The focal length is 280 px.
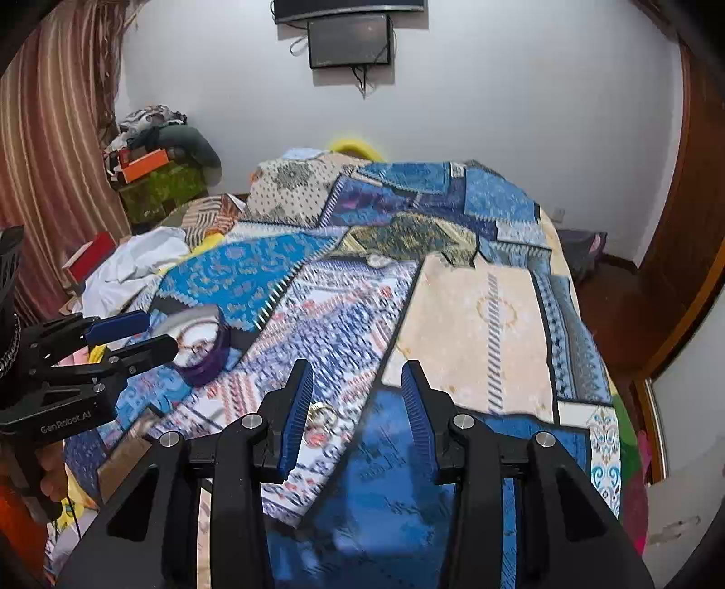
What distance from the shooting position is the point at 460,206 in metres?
0.624

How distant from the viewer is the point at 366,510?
0.423 feet

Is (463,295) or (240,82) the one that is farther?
(240,82)

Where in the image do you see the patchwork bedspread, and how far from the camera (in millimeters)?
[476, 317], 296 millimeters

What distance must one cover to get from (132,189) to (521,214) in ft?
6.193

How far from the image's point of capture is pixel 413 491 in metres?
0.139

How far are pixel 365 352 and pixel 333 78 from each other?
1.455 metres

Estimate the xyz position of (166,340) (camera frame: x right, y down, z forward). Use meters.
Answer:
(-0.117, 0.026, 0.147)

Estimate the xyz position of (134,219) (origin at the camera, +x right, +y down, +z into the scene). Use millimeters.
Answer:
(-1426, -526, 1355)

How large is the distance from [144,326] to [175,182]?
1.619 m

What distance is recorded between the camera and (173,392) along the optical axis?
0.251 meters

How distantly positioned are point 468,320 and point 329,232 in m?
0.329

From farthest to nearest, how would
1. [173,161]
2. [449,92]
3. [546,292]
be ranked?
[173,161], [449,92], [546,292]

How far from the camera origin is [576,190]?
45.42 inches

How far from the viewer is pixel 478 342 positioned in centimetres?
26.6

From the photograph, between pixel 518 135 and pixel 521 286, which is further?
pixel 518 135

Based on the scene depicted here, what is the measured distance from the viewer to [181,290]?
361 millimetres

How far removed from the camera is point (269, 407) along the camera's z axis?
8.5 cm
